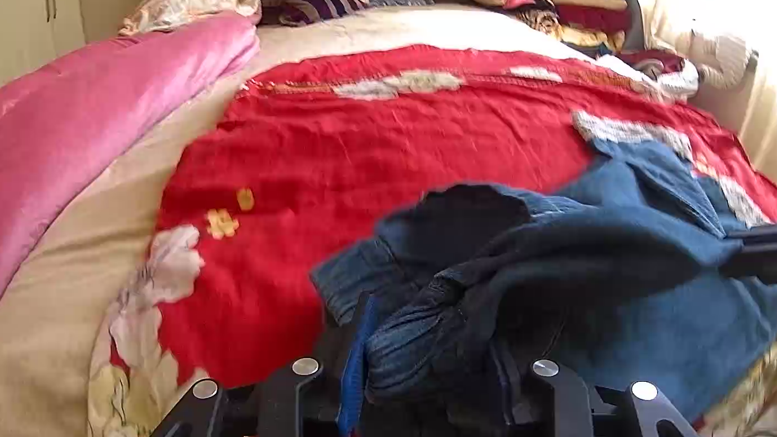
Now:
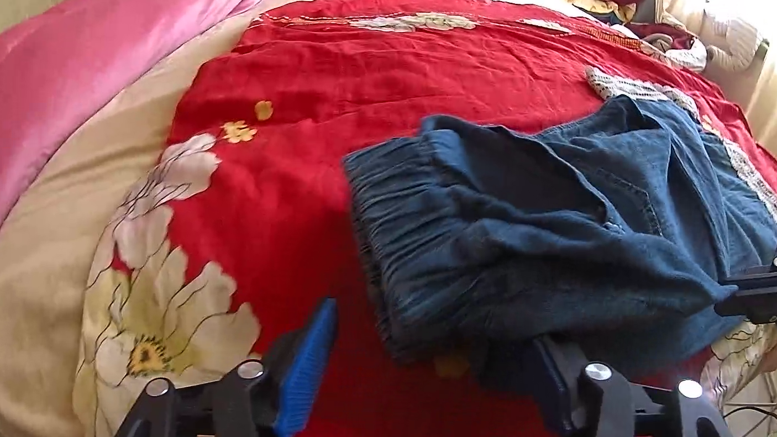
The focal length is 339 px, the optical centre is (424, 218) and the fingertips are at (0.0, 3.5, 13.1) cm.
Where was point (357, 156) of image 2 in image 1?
[324, 266]
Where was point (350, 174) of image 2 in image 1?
[319, 286]
